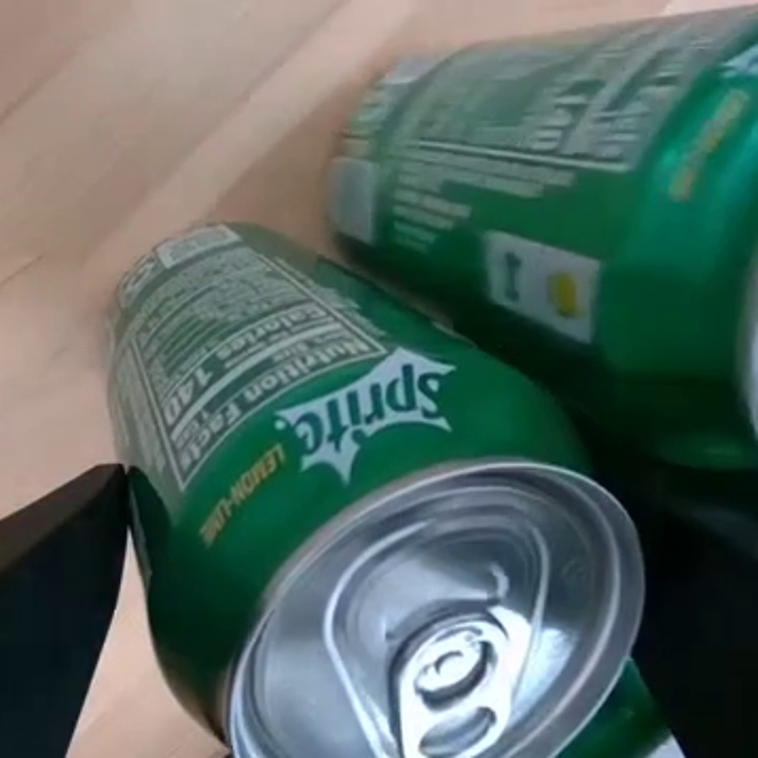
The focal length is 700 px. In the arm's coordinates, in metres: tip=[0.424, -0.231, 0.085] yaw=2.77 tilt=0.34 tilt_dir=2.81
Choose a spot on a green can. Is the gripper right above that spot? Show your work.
Green can: at (346, 528)
Where the gripper would land: (348, 499)
Error right in the picture ≈ -0.014 m
Error up in the picture ≈ 0.015 m (measured parallel to the ground, though from here the point appears below the landing spot)
Picture right, in the arm's axes = (cos(yaw), sin(yaw)) = (cos(2.77), sin(2.77)) = (-0.932, 0.363)
Picture up, in the arm's axes = (-sin(yaw), cos(yaw)) = (-0.363, -0.932)
Move = error right × picture right + error up × picture up = -0.014 × (-0.932, 0.363) + 0.015 × (-0.363, -0.932) = (0.008, -0.019) m
Goal = tip + move = (0.424, -0.231) + (0.008, -0.019) = (0.432, -0.250) m
Length of the move = √(0.008² + (-0.019)²) = 0.021 m
Lined up (within 0.02 m)? 0.021 ≥ 0.02, so no
